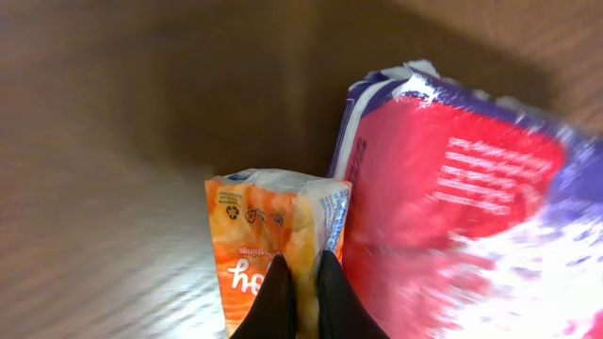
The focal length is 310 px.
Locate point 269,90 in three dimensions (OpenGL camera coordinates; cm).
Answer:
(-1.2, 3.3, -13.0)

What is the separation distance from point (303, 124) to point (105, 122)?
0.080 meters

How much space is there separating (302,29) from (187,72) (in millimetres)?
51

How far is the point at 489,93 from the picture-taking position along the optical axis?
156mm

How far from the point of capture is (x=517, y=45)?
0.506 ft

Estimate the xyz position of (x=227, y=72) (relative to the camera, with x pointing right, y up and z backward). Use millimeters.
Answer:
(-29, 39, -125)

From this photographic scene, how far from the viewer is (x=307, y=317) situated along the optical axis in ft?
0.255

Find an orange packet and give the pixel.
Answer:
[259,246]

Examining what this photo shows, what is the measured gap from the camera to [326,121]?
5.45 inches

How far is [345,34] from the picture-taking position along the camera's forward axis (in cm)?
13.3

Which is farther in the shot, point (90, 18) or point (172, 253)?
point (172, 253)

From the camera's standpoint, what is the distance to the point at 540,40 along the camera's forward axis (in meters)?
0.157

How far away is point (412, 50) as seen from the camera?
14.2 centimetres

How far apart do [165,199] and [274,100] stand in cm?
6.2

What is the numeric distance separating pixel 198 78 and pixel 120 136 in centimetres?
3.8

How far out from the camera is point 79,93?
0.375ft
